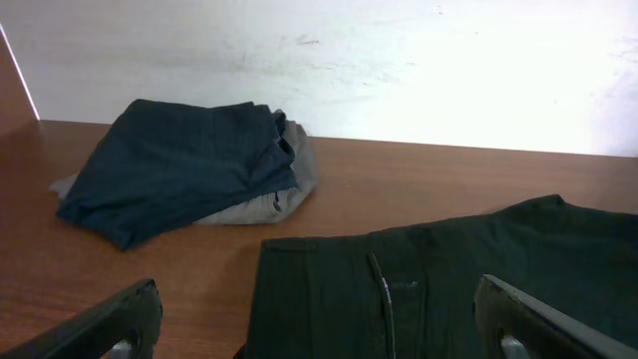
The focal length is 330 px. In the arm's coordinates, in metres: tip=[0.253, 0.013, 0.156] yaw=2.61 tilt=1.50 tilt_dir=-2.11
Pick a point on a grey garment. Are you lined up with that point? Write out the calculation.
Grey garment: at (271, 207)
Where the gripper would land, going straight down: below the picture
Offset right in the picture ≈ -0.045 m
Offset up in the picture ≈ 0.239 m
Picture right, in the arm's axes = (cos(yaw), sin(yaw)) = (cos(2.61), sin(2.61)) = (-0.862, 0.507)
Picture up, in the arm's axes = (-sin(yaw), cos(yaw)) = (-0.507, -0.862)
Move = offset right · picture right + offset up · picture up = -0.045 · (-0.862, 0.507) + 0.239 · (-0.507, -0.862) = (-0.082, -0.229) m
Goal = tip + move = (0.253, 0.013) + (-0.082, -0.229) = (0.171, -0.216) m
Distance to move = √((-0.082)² + (-0.229)²) = 0.243 m
Lined up (within 0.02 m)? 0.243 ≥ 0.02, so no
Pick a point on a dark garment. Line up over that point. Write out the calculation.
Dark garment: at (556, 247)
Where the gripper would land, going straight down: below the picture
Offset right in the picture ≈ 0.287 m
Offset up in the picture ≈ 0.219 m
Picture right, in the arm's axes = (cos(yaw), sin(yaw)) = (cos(2.61), sin(2.61)) = (-0.862, 0.507)
Picture up, in the arm's axes = (-sin(yaw), cos(yaw)) = (-0.507, -0.862)
Move = offset right · picture right + offset up · picture up = 0.287 · (-0.862, 0.507) + 0.219 · (-0.507, -0.862) = (-0.358, -0.043) m
Goal = tip + move = (0.253, 0.013) + (-0.358, -0.043) = (-0.105, -0.030) m
Distance to move = √((-0.358)² + (-0.043)²) = 0.361 m
Lined up before moving (within 0.02 m)? 0.361 ≥ 0.02, so no
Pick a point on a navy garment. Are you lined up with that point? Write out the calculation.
Navy garment: at (186, 160)
Where the gripper would land, going straight down: below the picture
Offset right in the picture ≈ -0.158 m
Offset up in the picture ≈ 0.294 m
Picture right, in the arm's axes = (cos(yaw), sin(yaw)) = (cos(2.61), sin(2.61)) = (-0.862, 0.507)
Picture up, in the arm's axes = (-sin(yaw), cos(yaw)) = (-0.507, -0.862)
Move = offset right · picture right + offset up · picture up = -0.158 · (-0.862, 0.507) + 0.294 · (-0.507, -0.862) = (-0.013, -0.334) m
Goal = tip + move = (0.253, 0.013) + (-0.013, -0.334) = (0.240, -0.321) m
Distance to move = √((-0.013)² + (-0.334)²) = 0.334 m
Lined up (within 0.02 m)? 0.334 ≥ 0.02, so no
